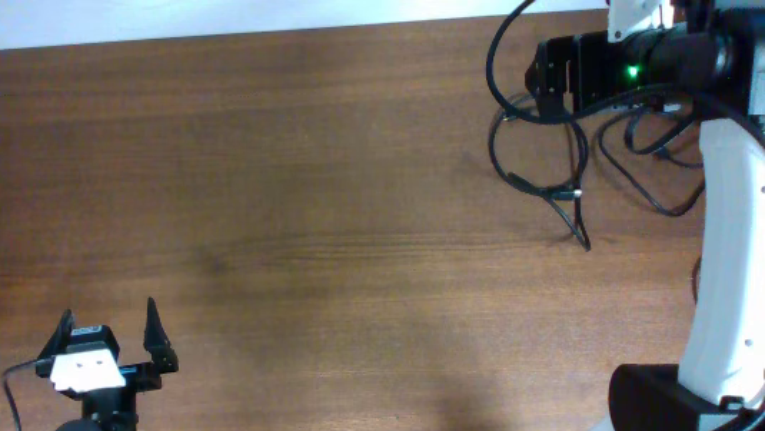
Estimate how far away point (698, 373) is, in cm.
42.6
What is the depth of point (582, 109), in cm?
55.0
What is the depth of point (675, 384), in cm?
47.2
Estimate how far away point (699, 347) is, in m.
0.432
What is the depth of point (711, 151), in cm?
41.3
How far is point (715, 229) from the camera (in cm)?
42.0
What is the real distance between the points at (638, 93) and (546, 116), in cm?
8.2
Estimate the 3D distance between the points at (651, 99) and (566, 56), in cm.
8.8
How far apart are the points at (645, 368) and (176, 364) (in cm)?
48.5
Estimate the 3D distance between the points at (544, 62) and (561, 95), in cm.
3.3
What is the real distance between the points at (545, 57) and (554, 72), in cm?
1.5
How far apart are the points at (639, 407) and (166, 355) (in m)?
0.470
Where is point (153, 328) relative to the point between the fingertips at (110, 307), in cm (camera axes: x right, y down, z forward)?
6.1, 2.0, -4.4
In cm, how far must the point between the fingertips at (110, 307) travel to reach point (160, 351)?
9.7
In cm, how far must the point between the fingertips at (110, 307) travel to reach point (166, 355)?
10.2
